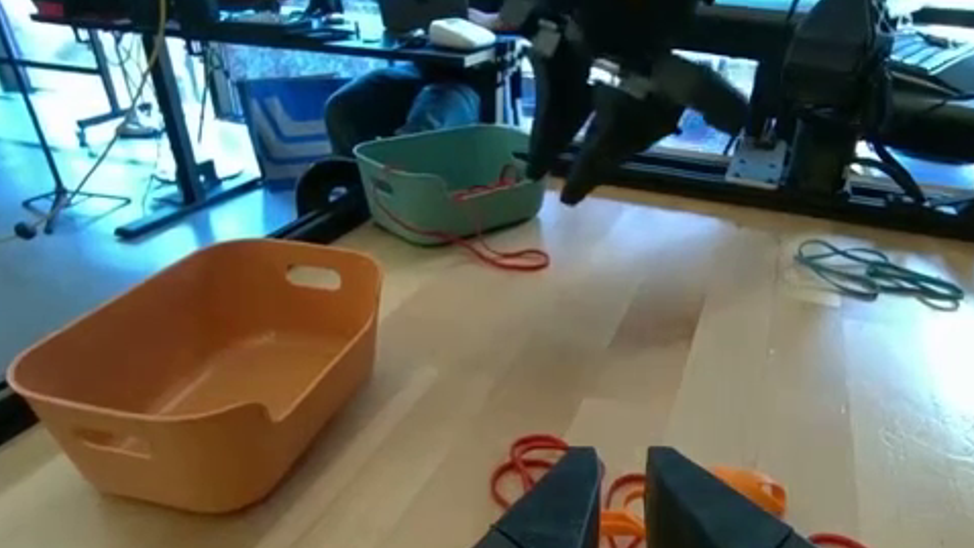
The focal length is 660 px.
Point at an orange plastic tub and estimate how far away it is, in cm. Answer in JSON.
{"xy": [182, 390], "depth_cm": 33.2}
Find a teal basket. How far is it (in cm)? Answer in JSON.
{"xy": [414, 176], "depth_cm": 47.9}
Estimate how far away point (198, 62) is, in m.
2.93
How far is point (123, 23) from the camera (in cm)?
186.9
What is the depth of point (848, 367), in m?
0.39
